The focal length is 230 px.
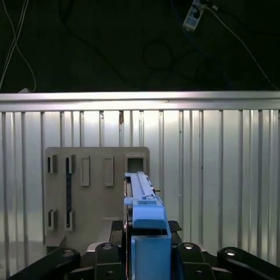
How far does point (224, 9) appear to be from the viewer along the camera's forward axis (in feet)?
4.13

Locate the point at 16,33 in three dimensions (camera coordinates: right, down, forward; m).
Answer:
(-0.699, -0.604, 1.273)

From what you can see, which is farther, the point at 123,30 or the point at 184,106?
the point at 123,30

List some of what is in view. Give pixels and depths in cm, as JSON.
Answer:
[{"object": "grey fixture", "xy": [97, 192], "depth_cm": 45.5}, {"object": "disk", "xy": [141, 192], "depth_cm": 17.2}]

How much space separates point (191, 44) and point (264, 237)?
109.4 cm

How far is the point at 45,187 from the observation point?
17.87 inches

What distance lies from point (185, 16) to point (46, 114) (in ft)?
3.71

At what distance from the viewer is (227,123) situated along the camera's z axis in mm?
470

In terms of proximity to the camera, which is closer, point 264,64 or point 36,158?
point 36,158

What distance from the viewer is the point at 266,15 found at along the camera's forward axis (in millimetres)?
1312

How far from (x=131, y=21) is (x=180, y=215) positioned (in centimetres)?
115.5

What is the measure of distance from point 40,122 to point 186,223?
0.36 metres

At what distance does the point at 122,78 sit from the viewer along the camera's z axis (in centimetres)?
128.9

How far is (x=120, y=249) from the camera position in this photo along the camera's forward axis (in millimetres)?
115

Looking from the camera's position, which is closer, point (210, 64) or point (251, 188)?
point (251, 188)

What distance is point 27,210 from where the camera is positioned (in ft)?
1.51

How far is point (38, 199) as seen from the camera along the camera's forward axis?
46.0 cm

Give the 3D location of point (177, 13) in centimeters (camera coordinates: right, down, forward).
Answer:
(20.6, -69.9, 128.5)
